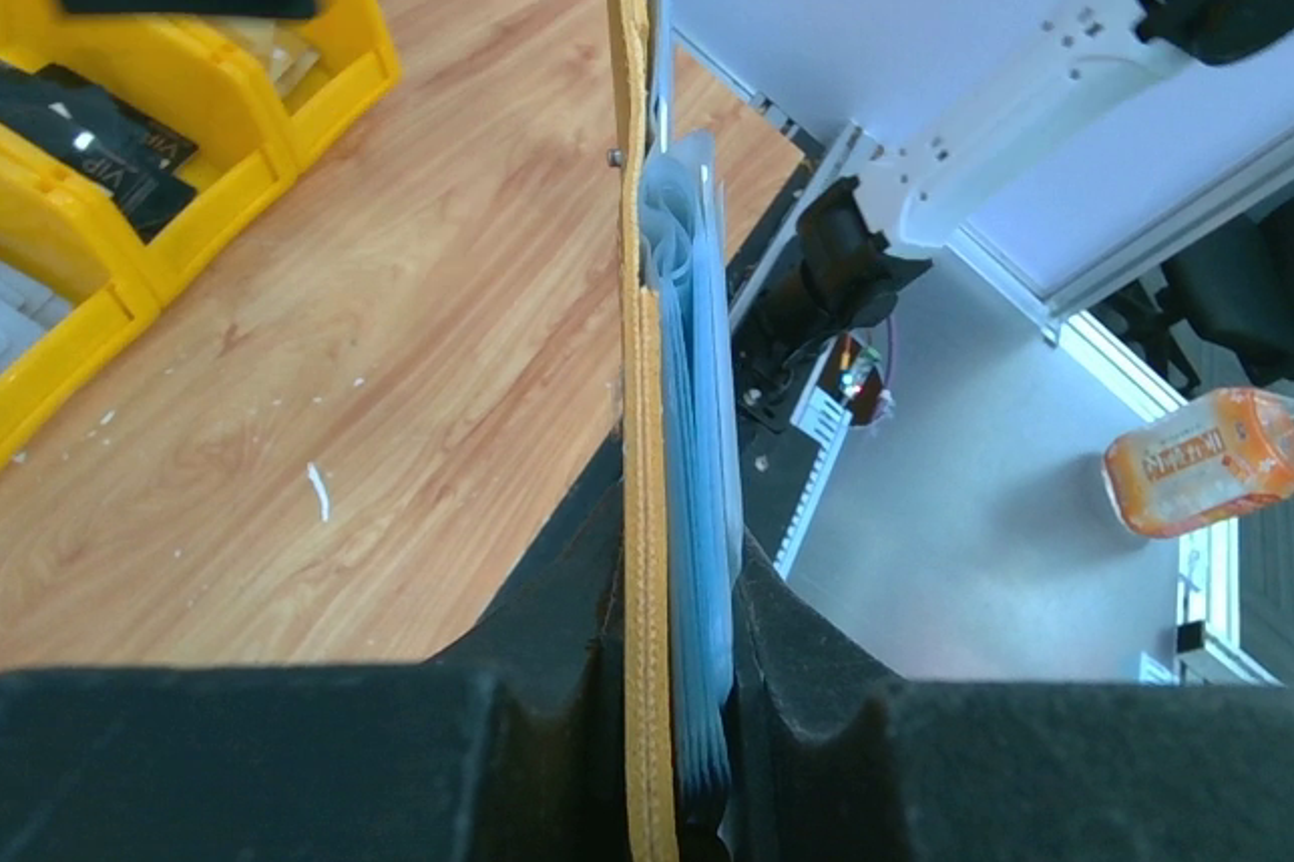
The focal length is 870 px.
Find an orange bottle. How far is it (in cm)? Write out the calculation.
Pixel: (1214, 461)
Edge pixels: (1213, 393), (1253, 509)
Apparent span = sqrt((1253 - 1213)^2 + (509 - 393)^2) = 123 px
Physical span: about 10.3 cm
Distance from the camera = focal length * physical span / apparent span = 870 * 10.3 / 123 = 72.9 cm
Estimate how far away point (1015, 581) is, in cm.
71.1
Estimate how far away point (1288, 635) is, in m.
2.393
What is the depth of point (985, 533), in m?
0.717
